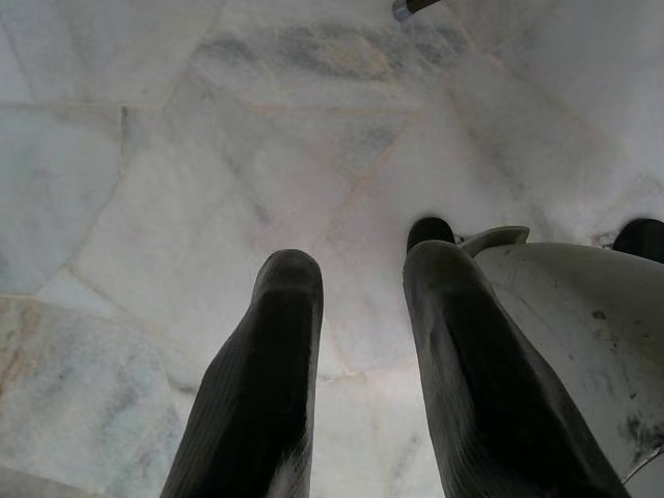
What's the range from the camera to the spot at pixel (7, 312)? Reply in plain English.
The camera is 70.6 cm from the spot at pixel (7, 312).
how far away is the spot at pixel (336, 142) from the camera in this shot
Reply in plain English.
About 62.2 cm.
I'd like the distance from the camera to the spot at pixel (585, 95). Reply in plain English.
That's 59.2 cm.
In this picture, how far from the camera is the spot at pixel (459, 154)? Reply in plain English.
Roughly 60.7 cm from the viewpoint.
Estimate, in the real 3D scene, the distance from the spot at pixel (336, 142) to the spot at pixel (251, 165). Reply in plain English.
Somewhere around 13.3 cm.
